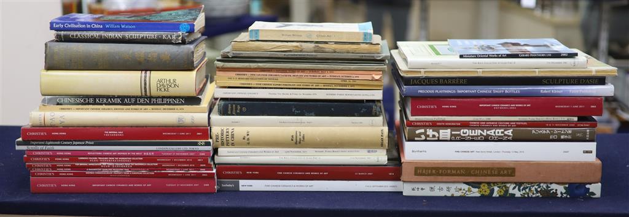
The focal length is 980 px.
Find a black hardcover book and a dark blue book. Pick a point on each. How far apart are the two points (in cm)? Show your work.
Black hardcover book: at (503, 81), depth ~ 139.2 cm
Dark blue book: at (298, 107), depth ~ 142.3 cm
Gap across the image ~ 29.4 cm
Depth gap = 142.3 - 139.2 = 3.1 cm
Total distance = sqrt(gap across the image**2 + depth gap**2) = sqrt(29.4**2 + 3.1**2) = 29.6 cm
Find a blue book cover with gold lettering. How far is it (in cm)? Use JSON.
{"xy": [134, 22], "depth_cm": 140.8}
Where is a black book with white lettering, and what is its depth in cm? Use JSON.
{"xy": [122, 100], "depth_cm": 142.0}
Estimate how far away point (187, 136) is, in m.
1.42
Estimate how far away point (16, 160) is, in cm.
159.0
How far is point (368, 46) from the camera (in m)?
1.41
